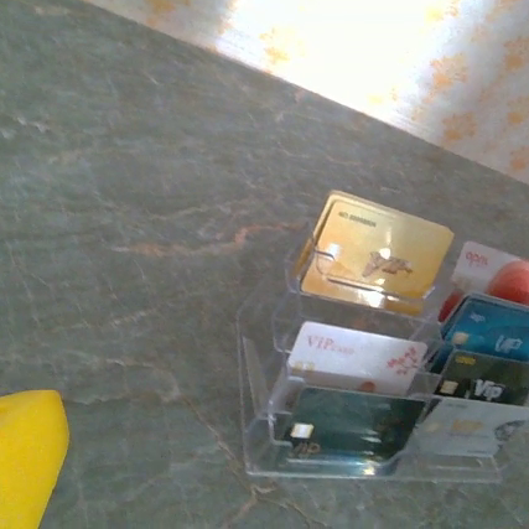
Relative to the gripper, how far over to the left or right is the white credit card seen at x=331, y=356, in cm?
1.4 cm to the right

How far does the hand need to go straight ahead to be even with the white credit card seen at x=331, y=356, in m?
0.141 m

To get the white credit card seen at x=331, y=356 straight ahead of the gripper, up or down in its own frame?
down

